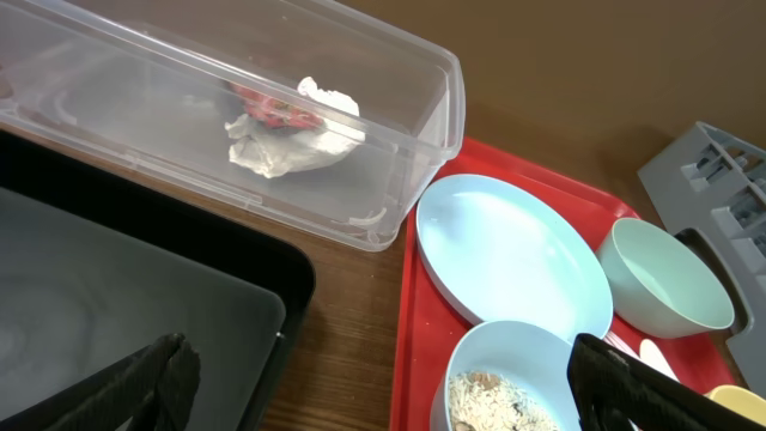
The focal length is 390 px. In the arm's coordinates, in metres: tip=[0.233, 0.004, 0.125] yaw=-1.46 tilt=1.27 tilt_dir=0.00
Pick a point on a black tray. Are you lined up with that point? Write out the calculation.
Black tray: at (120, 298)
Going straight down, the gripper lands: below the image
Offset right in the image: about -0.108 m
Offset up in the image: about 0.077 m
Image right, in the arm's axes = (cos(yaw), sin(yaw)) = (cos(-1.46), sin(-1.46)) = (0.111, -0.994)
Image up, in the arm's axes = (-sin(yaw), cos(yaw)) = (0.994, 0.111)
Move = offset right * image right + offset up * image up = -0.108 * (0.111, -0.994) + 0.077 * (0.994, 0.111) = (0.065, 0.116) m
Goal = tip + move = (0.233, 0.004) + (0.065, 0.116) = (0.298, 0.120) m
Length of the move = sqrt(0.065^2 + 0.116^2) = 0.133 m
Lined up (within 0.02 m)? 0.133 >= 0.02, so no
